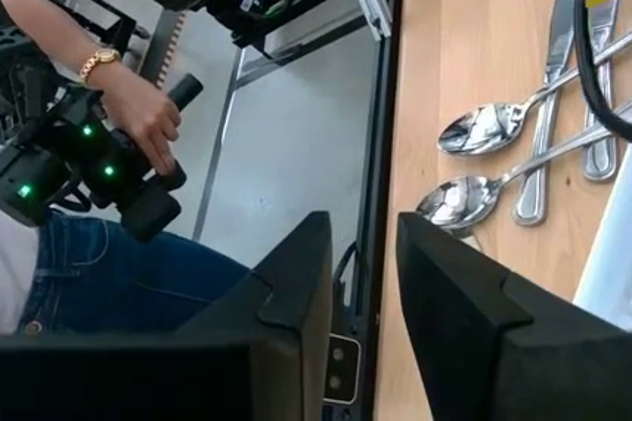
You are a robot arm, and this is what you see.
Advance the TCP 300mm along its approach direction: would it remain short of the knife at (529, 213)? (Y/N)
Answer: N
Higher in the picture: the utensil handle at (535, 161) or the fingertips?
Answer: The utensil handle at (535, 161)
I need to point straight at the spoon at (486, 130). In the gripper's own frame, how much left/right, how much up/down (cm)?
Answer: 10.9cm right, then 4.8cm down
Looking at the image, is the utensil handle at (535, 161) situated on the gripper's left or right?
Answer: Right
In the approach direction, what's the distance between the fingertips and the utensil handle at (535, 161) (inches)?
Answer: About 8.1in
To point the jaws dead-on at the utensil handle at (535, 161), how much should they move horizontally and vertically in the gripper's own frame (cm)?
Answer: 13.4cm right, then 6.1cm down
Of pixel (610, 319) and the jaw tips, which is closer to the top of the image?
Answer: The jaw tips
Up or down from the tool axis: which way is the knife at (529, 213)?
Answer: Down
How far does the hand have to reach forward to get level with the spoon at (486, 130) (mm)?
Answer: About 233mm
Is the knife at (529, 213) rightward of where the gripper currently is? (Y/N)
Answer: Y
